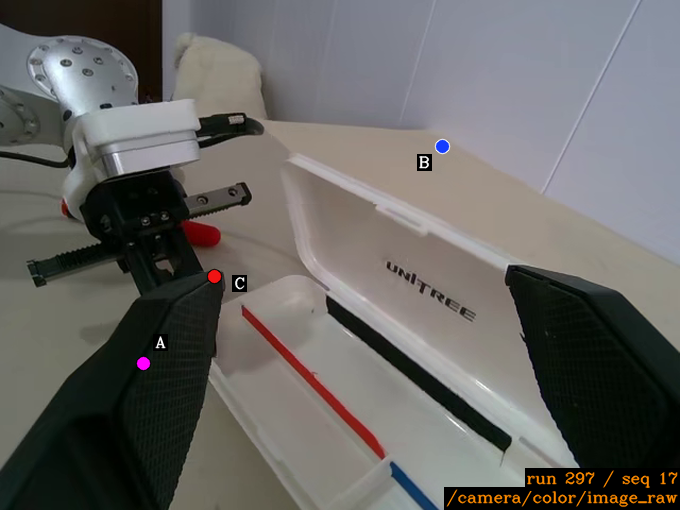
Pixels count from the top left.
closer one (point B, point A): Point A
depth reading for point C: 10 centimeters
